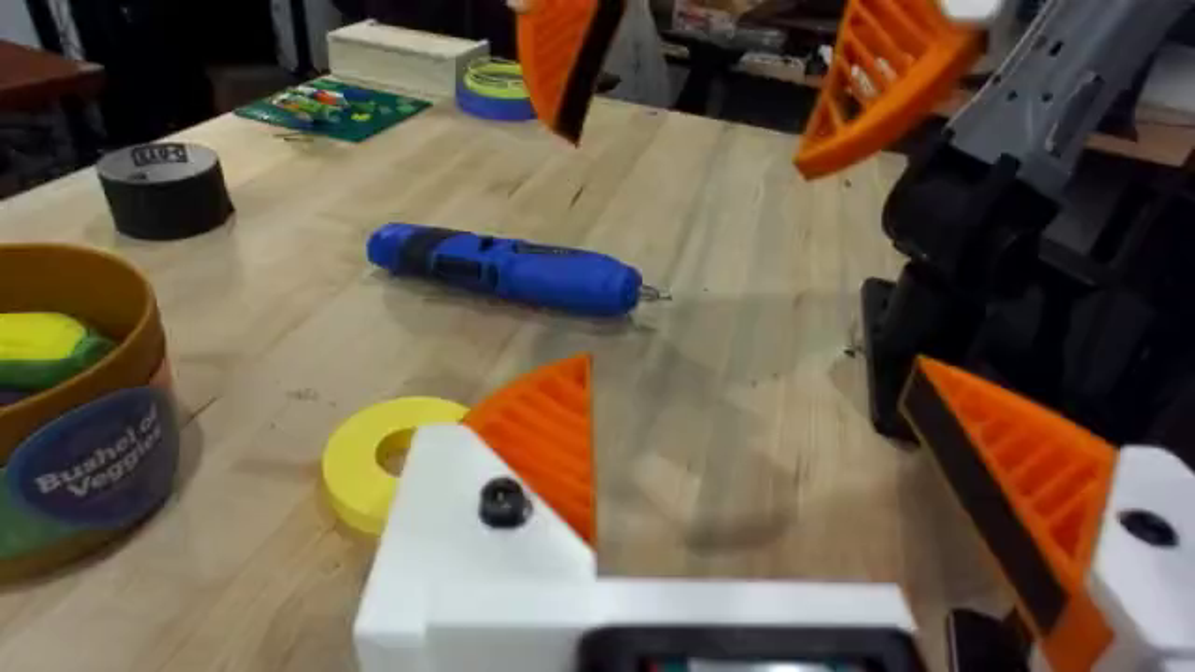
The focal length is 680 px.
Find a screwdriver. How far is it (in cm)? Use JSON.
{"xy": [562, 279], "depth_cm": 48.4}
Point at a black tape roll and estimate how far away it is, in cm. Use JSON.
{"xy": [163, 176], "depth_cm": 52.8}
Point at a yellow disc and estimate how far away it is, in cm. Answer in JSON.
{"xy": [376, 432], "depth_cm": 36.7}
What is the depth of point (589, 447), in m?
0.16
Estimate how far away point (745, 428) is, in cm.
42.1
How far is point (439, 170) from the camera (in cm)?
70.0
